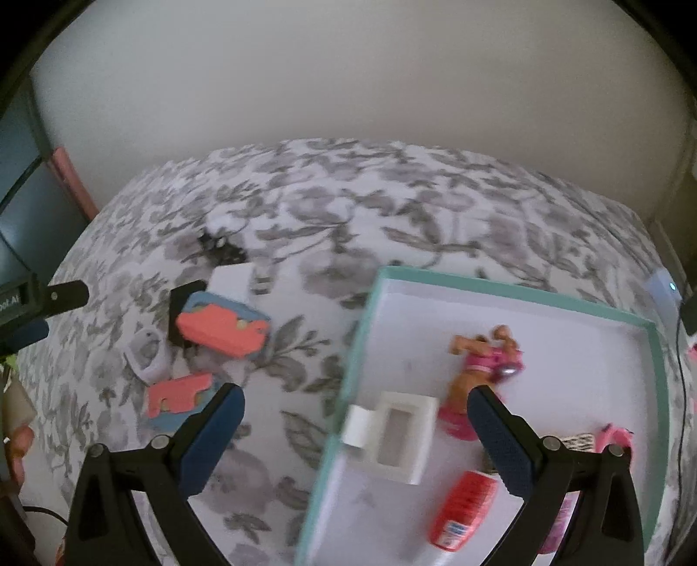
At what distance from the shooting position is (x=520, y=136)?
0.311m

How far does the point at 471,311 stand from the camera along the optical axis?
0.198 meters

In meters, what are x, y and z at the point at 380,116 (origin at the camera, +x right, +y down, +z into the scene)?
(0.046, -0.324, 0.370)

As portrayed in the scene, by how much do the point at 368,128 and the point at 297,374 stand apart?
1.381 feet

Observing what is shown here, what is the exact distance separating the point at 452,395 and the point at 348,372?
62 mm

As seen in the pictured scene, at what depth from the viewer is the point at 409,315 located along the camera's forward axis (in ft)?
0.663

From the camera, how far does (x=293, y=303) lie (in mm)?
223

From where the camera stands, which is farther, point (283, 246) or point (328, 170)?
point (328, 170)

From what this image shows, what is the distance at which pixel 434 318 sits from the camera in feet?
0.651

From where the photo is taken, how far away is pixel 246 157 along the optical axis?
40.8 cm

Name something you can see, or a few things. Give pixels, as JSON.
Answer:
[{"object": "teal-rimmed white tray", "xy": [654, 375]}]

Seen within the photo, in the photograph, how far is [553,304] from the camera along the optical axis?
0.172 meters

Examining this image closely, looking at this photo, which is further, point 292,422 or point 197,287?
point 197,287

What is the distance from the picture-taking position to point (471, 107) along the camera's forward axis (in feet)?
1.011

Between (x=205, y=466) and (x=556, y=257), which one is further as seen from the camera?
(x=556, y=257)

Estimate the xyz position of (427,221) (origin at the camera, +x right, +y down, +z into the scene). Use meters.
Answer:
(0.074, -0.085, 0.251)

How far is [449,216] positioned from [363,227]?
9.0 centimetres

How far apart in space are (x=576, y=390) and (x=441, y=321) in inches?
5.14
